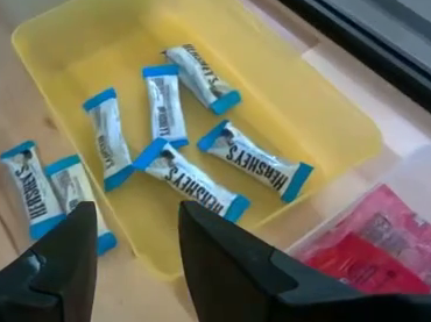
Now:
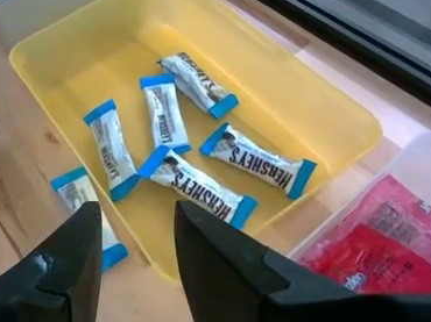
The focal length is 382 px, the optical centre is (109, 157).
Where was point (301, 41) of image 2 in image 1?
[310, 40]
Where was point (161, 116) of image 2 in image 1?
[161, 108]
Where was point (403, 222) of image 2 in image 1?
[394, 233]
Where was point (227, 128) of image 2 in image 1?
[227, 125]
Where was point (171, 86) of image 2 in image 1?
[174, 78]
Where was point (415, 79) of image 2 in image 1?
[423, 88]
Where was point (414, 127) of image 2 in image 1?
[415, 137]
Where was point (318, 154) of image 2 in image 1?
[316, 157]
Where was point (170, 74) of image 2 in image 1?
[174, 66]
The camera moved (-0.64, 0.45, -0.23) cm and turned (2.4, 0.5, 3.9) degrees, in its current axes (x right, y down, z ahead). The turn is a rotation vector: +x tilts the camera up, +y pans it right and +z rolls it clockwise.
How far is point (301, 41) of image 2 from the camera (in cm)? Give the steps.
Match in image 1: (310, 40)
Lens distortion: small
Without the rotation = (310, 40) rotated by (-2.4, -0.5, -3.9) degrees = (296, 45)
Shift in x = 296 - 301 = -5 px, too small to triangulate
Depth by eye ≈ 37.9 cm
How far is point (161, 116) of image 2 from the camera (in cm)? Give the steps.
Match in image 1: (161, 108)
Lens distortion: small
Without the rotation = (161, 108) rotated by (-2.4, -0.5, -3.9) degrees = (154, 121)
Shift in x = 154 - 161 = -7 px, too small to triangulate
Depth by eye ≈ 34.4 cm
